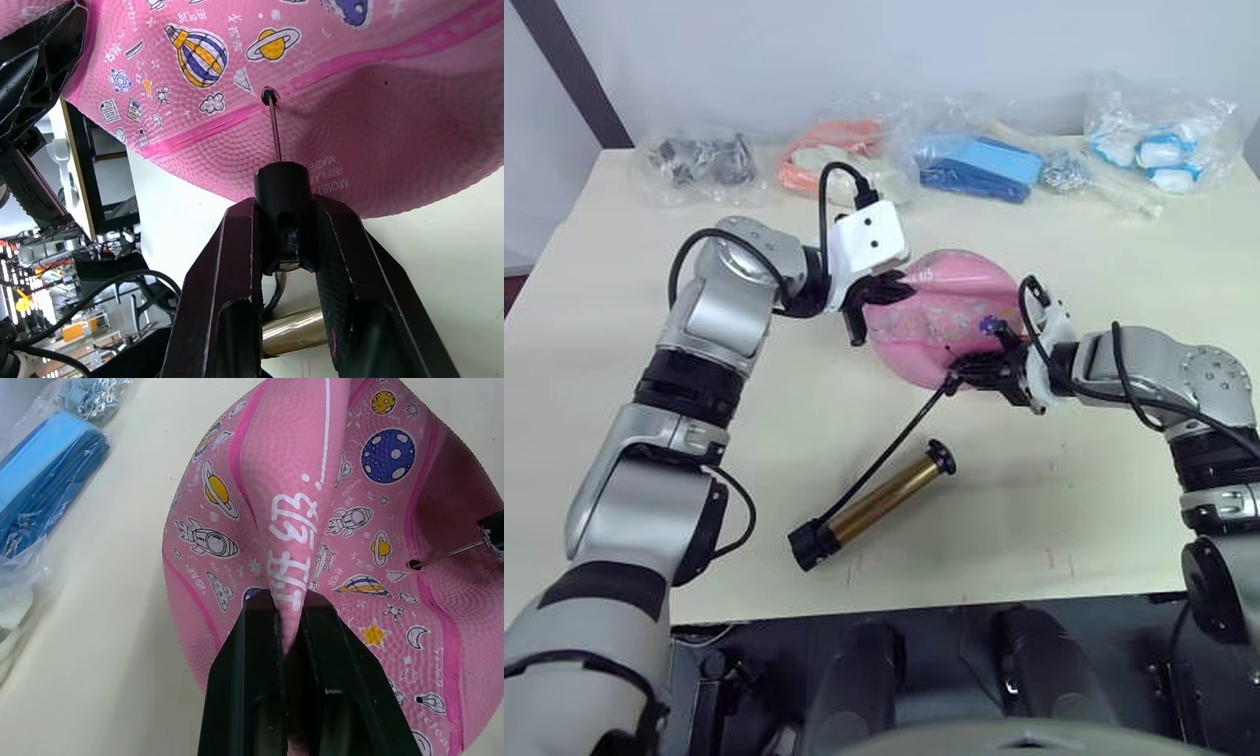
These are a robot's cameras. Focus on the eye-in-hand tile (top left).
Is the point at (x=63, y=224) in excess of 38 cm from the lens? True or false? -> False.
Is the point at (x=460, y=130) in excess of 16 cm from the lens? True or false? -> False.
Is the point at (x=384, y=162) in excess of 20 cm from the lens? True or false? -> False.
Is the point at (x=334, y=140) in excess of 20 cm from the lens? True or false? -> False.
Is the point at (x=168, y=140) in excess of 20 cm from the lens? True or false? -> False.
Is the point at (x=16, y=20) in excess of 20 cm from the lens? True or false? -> False.
